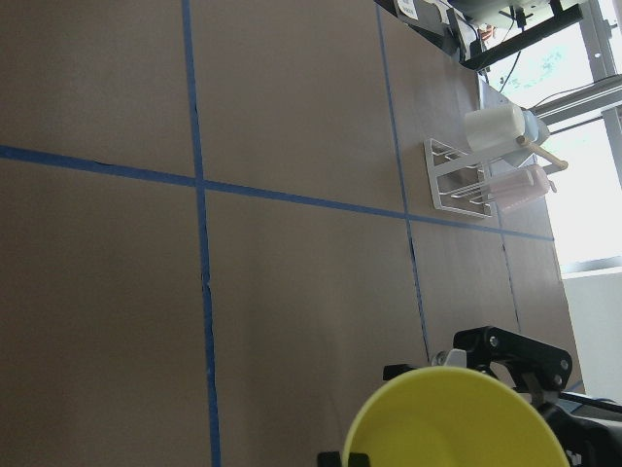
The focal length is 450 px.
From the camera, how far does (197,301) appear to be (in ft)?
1.418

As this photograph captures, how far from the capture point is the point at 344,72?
696 mm

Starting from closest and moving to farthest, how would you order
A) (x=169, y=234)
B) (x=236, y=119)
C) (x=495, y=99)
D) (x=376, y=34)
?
(x=169, y=234), (x=236, y=119), (x=376, y=34), (x=495, y=99)

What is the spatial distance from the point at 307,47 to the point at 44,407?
1.759ft

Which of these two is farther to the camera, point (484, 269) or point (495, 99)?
point (495, 99)

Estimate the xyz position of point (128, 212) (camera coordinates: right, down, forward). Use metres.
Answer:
(-0.162, -0.021, 0.400)

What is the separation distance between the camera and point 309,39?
2.125 feet

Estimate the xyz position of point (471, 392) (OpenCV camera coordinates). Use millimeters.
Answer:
(76, 74, 215)

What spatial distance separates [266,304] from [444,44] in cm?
96.9

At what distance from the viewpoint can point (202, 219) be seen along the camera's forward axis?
45.5 cm

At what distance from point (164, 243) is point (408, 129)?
1.764 ft

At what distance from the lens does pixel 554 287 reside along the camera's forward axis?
1.238 m

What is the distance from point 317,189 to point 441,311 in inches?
13.05

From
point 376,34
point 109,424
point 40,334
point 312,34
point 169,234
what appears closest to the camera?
point 40,334

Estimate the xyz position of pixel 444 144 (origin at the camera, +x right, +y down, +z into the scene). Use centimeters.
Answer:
(26.8, -18.4, 91.0)

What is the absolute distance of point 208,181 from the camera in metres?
0.469

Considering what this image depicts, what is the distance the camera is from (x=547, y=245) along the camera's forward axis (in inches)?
49.80

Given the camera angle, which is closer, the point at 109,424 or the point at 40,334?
the point at 40,334

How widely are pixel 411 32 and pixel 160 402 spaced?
2.689 feet

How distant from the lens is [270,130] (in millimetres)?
552

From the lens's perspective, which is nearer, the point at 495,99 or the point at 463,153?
the point at 463,153

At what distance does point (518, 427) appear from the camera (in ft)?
0.685

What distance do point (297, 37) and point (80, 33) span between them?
0.310m
